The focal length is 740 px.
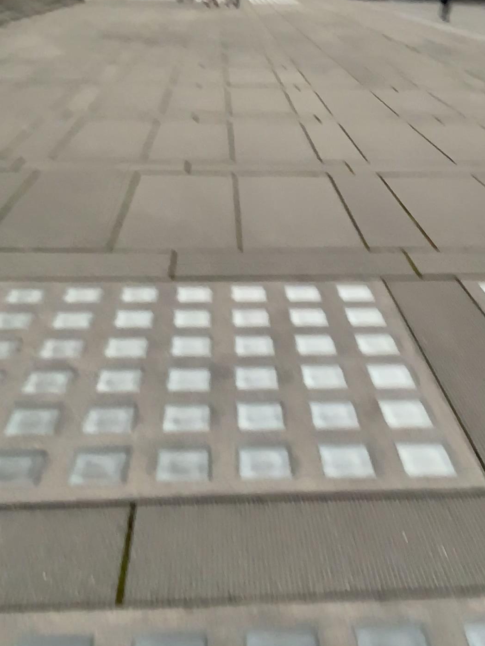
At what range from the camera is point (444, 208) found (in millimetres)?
4723

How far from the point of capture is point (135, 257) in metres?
3.97

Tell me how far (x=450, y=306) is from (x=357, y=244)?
892mm

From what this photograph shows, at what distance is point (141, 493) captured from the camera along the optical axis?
7.41 feet

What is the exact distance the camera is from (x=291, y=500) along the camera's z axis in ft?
7.35

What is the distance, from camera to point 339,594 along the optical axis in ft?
6.40

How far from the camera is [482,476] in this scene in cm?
236

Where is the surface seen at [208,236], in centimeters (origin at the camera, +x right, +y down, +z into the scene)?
(-20, -50, 428)

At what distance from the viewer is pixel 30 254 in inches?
157

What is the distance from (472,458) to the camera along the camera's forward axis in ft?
7.99

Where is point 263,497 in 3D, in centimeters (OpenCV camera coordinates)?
(6, 52, 225)

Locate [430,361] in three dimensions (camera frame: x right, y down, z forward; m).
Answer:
(0.76, 0.16, 3.00)

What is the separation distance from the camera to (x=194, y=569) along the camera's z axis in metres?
2.02

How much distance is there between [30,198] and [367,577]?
142 inches

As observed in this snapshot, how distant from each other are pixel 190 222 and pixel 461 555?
287 cm
